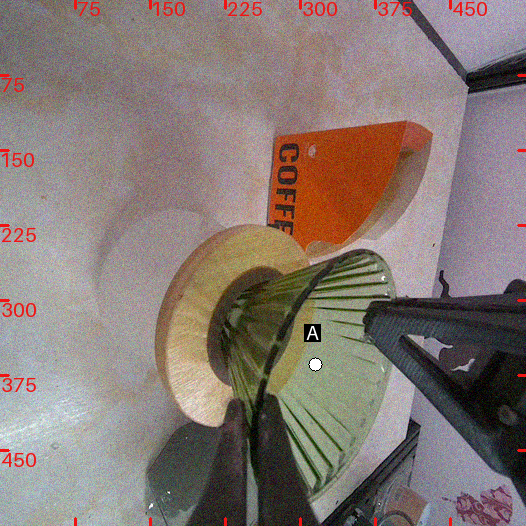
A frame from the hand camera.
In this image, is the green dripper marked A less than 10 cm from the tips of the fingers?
Yes
